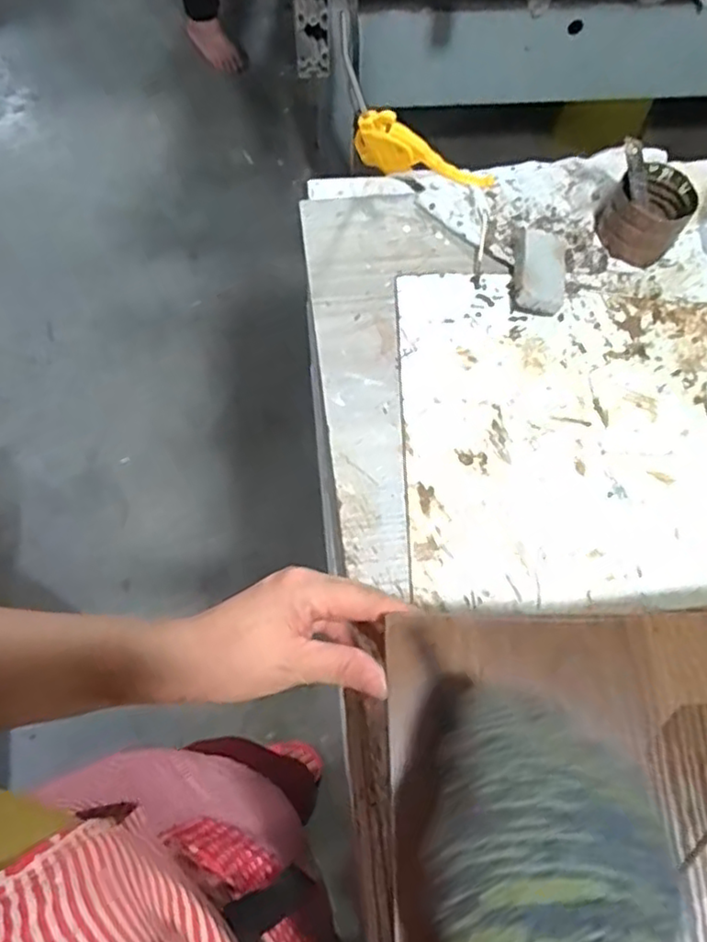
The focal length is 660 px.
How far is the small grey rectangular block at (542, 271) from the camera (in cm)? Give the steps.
Opposite edges: (542, 230), (535, 314)
Actual size ≈ 6.9 cm
Apparent size = √((542 − 535)² + (314 − 230)²) = 84 px
Depth = focal length × actual size / apparent size = 660 × 6.9 / 84 = 54.2 cm
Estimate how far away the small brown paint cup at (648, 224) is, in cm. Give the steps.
Opposite edges: (674, 167), (612, 257)
Actual size ≈ 9.1 cm
Apparent size = √((674 − 612)² + (257 − 167)²) = 109 px
Depth = focal length × actual size / apparent size = 660 × 9.1 / 109 = 55.1 cm
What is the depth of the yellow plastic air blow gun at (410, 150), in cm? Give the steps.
Opposite edges: (367, 110), (488, 188)
Actual size ≈ 13.0 cm
Apparent size = √((488 − 367)² + (188 − 110)²) = 144 px
Depth = focal length × actual size / apparent size = 660 × 13.0 / 144 = 59.6 cm
